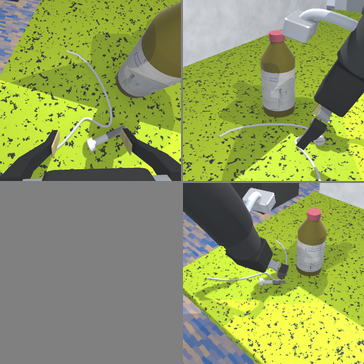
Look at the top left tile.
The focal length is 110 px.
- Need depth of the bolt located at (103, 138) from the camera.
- It's about 164 mm away.
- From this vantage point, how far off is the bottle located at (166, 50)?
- 88 mm from the camera.
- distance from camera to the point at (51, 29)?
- It's about 230 mm away.
